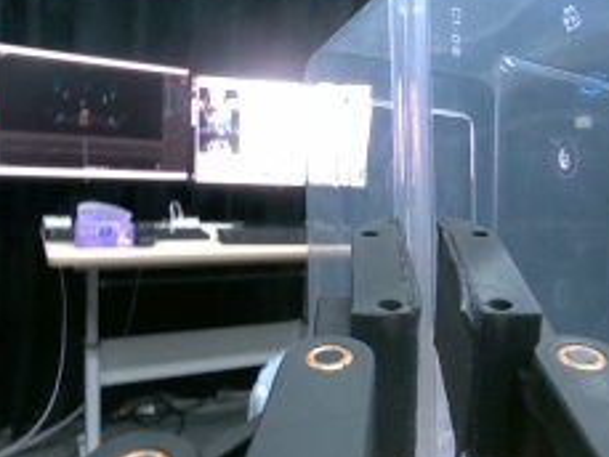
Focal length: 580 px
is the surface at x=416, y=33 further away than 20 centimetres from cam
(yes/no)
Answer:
No.
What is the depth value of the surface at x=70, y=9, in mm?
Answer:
1932 millimetres.
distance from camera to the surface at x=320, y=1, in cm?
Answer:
227.9 centimetres.
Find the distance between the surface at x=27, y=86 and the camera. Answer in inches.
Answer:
66.6 inches.
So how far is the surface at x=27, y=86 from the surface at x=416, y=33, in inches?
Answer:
71.2 inches.
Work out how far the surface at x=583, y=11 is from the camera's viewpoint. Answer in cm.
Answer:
17.7 centimetres.
